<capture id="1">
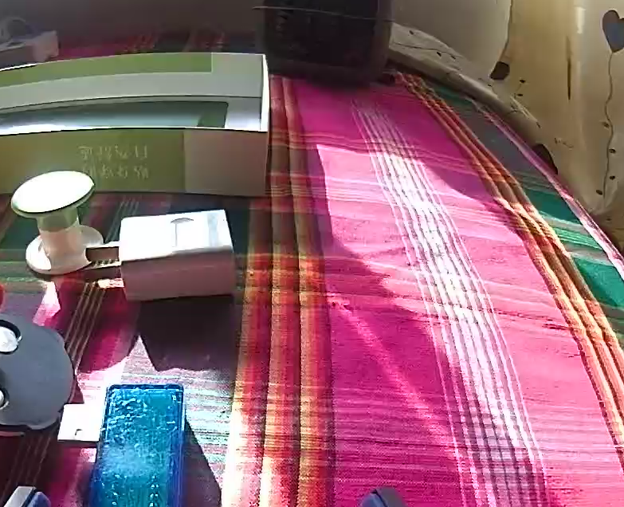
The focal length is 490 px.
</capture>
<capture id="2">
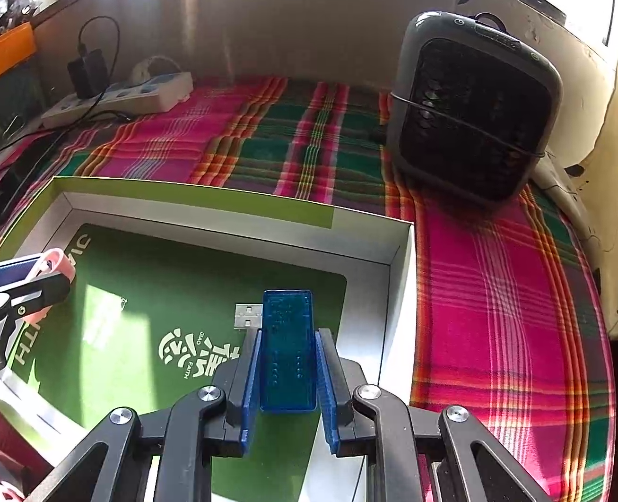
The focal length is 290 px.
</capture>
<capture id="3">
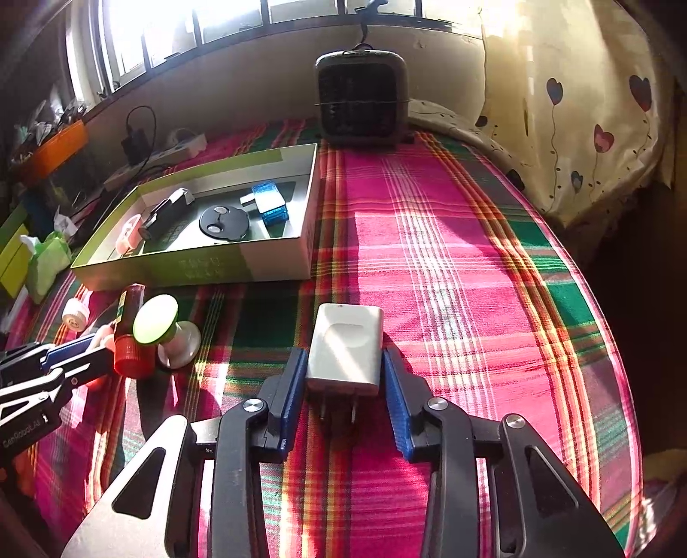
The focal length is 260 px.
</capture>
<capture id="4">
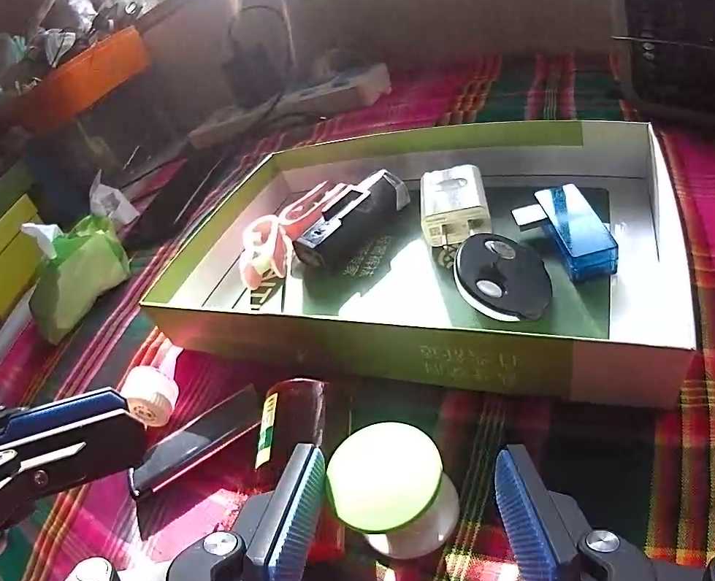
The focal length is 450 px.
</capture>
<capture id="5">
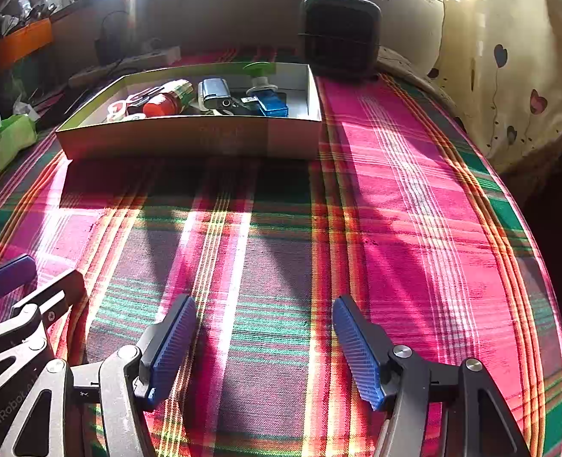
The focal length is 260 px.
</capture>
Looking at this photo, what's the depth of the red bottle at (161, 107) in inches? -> 7.9
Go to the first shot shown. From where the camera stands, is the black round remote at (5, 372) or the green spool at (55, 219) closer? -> black round remote
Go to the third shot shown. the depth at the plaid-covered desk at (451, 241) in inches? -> 7.1
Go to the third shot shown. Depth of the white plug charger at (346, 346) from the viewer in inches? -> 4.5
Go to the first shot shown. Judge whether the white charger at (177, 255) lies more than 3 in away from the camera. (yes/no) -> yes
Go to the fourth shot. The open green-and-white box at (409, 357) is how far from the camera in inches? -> 6.0
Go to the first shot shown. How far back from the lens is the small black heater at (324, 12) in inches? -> 15.0
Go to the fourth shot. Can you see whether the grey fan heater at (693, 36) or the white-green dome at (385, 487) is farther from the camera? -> grey fan heater
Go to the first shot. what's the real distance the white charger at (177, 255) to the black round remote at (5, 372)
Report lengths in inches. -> 2.7
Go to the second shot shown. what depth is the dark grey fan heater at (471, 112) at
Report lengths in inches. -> 5.9
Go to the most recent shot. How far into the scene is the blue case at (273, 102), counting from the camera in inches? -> 8.8
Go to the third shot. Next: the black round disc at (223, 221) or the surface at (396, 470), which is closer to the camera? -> surface at (396, 470)
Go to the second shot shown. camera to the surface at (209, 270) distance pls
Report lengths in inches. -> 5.8
